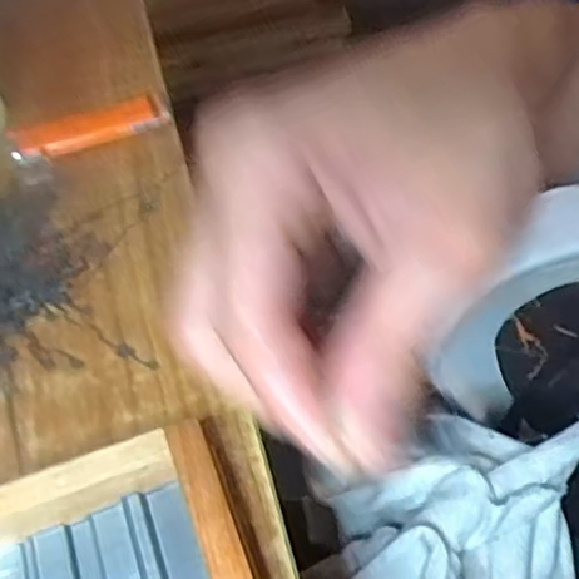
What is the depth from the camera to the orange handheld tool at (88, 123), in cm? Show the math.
Edges: (13, 154), (169, 113)
True size across the line of sight ≈ 8.3 cm
Size in the image = √((169 − 13)² + (154 − 113)²) = 161 px
Focal length ≈ 780 px
Distance = focal length × true size ÷ size in the image = 780 × 8.3 ÷ 161 = 40.2 cm
